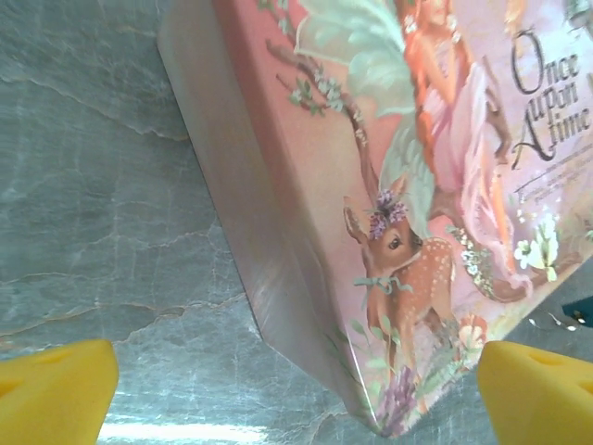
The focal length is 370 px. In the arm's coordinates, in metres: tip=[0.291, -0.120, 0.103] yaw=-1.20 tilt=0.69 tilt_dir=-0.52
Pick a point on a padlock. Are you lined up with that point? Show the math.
Padlock: pixel (581, 306)
Going straight down, the gripper lands at: (191, 291)
Offset right in the picture ≈ 0.384 m
Offset up in the picture ≈ -0.062 m
Picture right, in the arm's axes = (cos(yaw), sin(yaw)) = (cos(-1.20), sin(-1.20)) = (0.362, -0.932)
Picture up, in the arm's axes = (-sin(yaw), cos(yaw)) = (0.932, 0.362)
Move = offset right × picture right + offset up × picture up = 0.384 × (0.362, -0.932) + (-0.062) × (0.932, 0.362) = (0.081, -0.380) m
New position = tip + move = (0.291, -0.120) + (0.081, -0.380) = (0.372, -0.500) m
Length of the move = √(0.081² + (-0.380)²) = 0.389 m
Lined up (within 0.02 m)? 0.389 ≥ 0.02, so no
